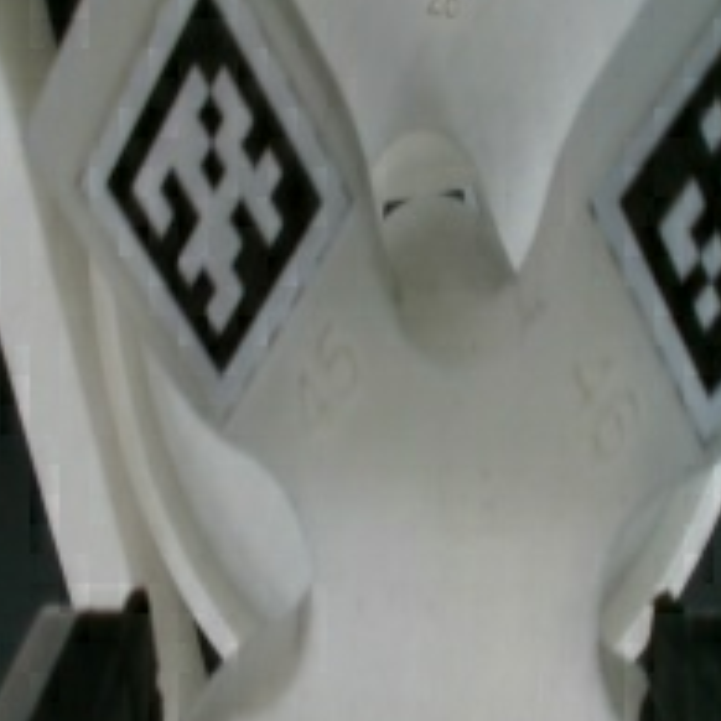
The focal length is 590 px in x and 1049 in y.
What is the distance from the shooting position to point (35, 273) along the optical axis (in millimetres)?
168

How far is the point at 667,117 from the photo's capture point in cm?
6.8

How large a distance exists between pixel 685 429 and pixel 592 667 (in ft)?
0.073

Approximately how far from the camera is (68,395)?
17.5 centimetres

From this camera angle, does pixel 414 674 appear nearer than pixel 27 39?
Yes

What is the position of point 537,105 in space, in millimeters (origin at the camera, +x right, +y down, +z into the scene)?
(52, -42, 172)

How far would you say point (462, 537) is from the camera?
0.259ft

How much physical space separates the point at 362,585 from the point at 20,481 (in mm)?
179

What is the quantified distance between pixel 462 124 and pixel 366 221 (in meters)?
0.111

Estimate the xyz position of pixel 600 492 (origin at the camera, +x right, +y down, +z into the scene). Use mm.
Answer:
(31, 10, 77)

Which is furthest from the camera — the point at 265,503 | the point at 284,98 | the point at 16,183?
the point at 265,503

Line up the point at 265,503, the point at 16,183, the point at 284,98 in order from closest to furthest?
the point at 284,98 → the point at 16,183 → the point at 265,503

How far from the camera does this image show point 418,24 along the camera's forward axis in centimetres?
16.9

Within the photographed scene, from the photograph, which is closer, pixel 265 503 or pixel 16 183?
pixel 16 183

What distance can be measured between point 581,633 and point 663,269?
0.030m

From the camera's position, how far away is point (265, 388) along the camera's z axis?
0.251 ft

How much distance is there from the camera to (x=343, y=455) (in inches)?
3.06

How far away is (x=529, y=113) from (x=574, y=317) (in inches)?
4.31

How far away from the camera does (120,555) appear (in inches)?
7.29

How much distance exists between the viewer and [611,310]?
0.073m

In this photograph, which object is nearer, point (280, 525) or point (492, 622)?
point (492, 622)

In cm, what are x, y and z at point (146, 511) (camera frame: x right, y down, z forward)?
(-7.0, 2.8, 19.2)
